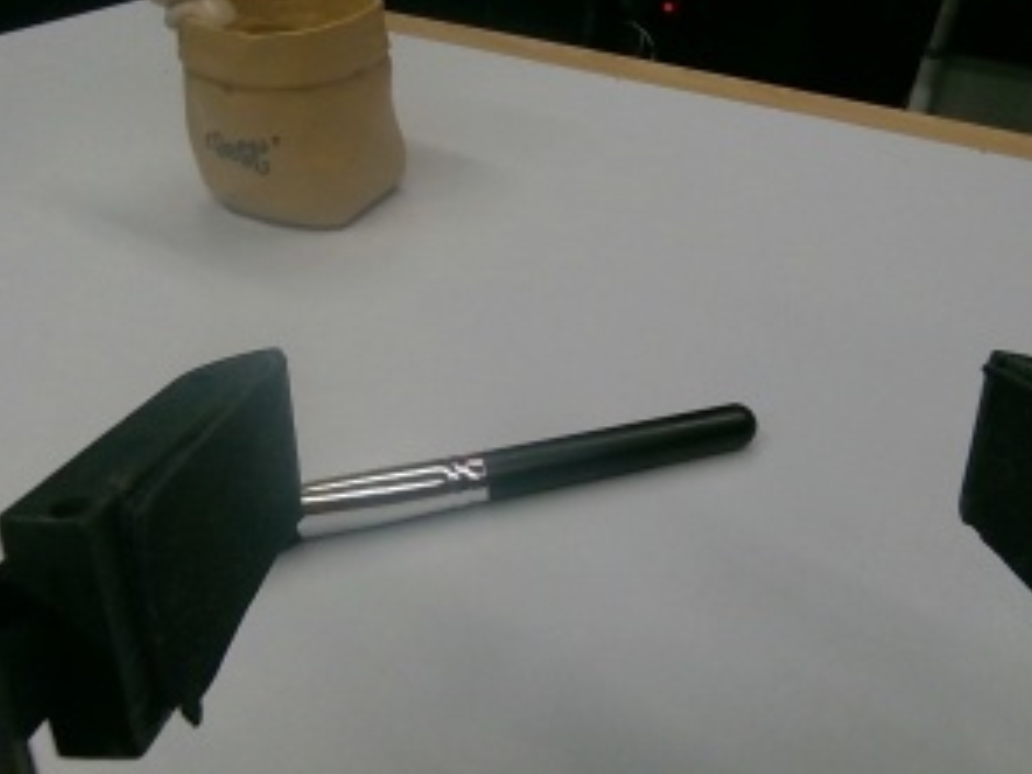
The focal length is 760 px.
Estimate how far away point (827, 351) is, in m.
0.242
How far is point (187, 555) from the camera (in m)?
0.068
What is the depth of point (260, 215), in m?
0.306
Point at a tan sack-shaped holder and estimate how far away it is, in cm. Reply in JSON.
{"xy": [288, 71], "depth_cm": 26.3}
